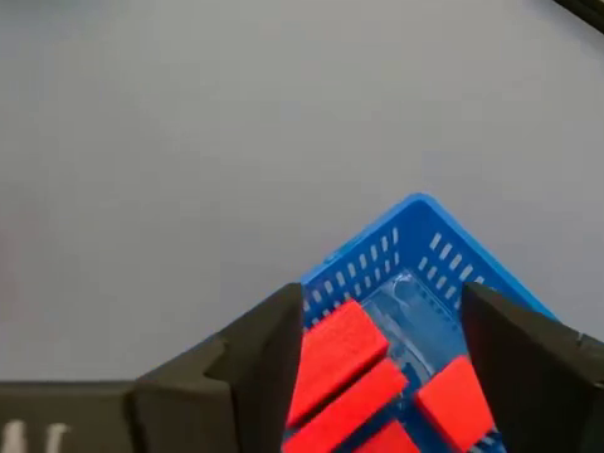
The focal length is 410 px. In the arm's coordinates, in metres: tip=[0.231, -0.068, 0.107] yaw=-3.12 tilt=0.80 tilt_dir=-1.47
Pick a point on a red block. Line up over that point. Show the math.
Red block: at (370, 394)
Where the gripper would land: (380, 346)
Offset right in the image ≈ -0.004 m
Offset up in the image ≈ -0.019 m
Image right, in the arm's axes = (cos(yaw), sin(yaw)) = (cos(-3.12), sin(-3.12)) = (-1.000, -0.022)
Image up, in the arm's axes = (-sin(yaw), cos(yaw)) = (0.022, -1.000)
Move = offset right × image right + offset up × image up = -0.004 × (-1.000, -0.022) + (-0.019) × (0.022, -1.000) = (0.004, 0.019) m
Goal = tip + move = (0.231, -0.068) + (0.004, 0.019) = (0.235, -0.049) m
Distance to move = √(0.004² + 0.019²) = 0.019 m
Lined up to begin with (within 0.02 m)? 0.019 < 0.02, so yes
